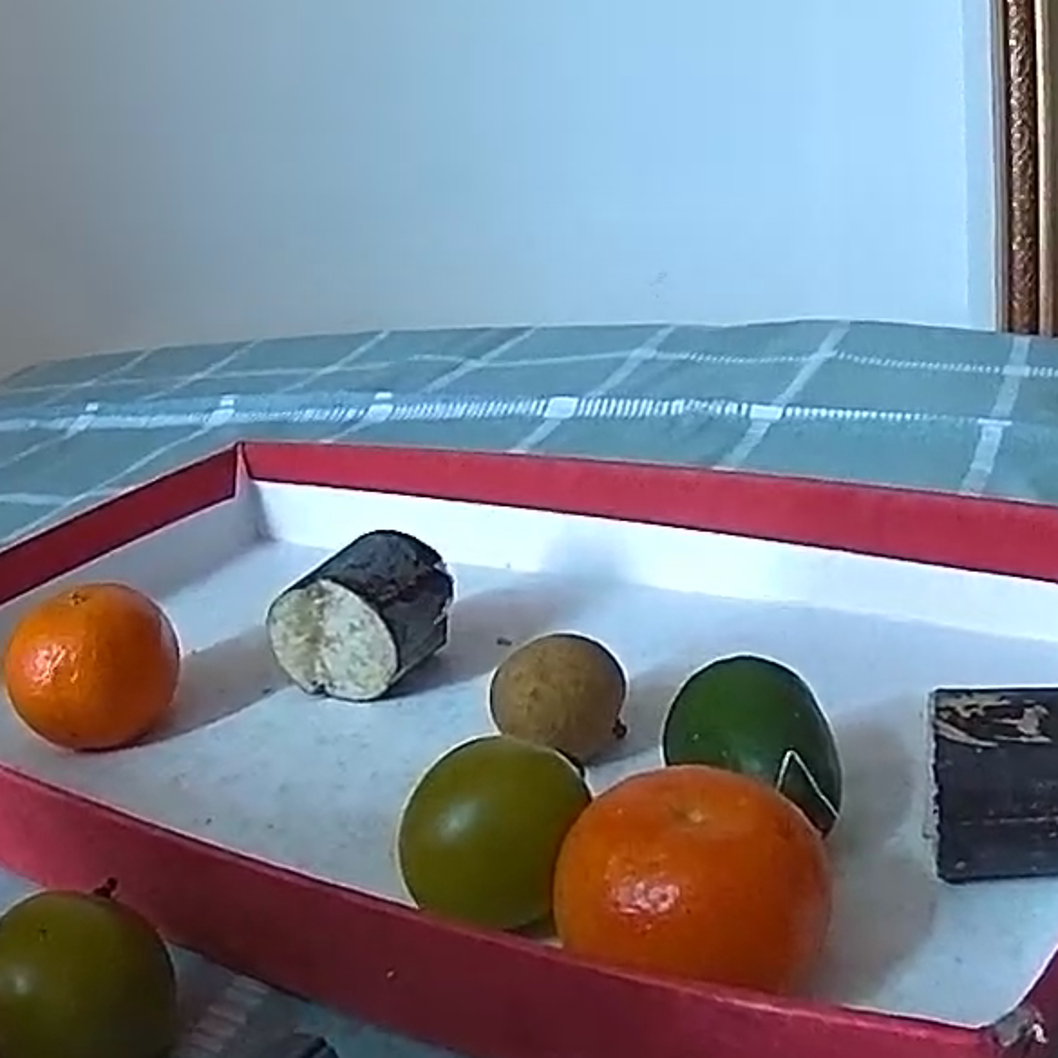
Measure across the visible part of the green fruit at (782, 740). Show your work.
True size ≈ 3.5 cm
Edge pixels: (677, 693), (840, 766)
Apparent size = √((840 − 677)² + (766 − 693)²) = 179 px
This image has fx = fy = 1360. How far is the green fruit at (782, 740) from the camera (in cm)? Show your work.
Depth = focal length × true size / apparent size = 1360 × 3.5 / 179 = 26.6 cm
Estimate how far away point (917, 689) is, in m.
0.31
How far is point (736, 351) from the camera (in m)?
0.64
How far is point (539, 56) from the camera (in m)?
0.86
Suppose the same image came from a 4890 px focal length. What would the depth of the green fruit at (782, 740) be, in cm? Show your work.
Depth = focal length × true size / apparent size = 4890 × 3.5 / 179 = 95.6 cm
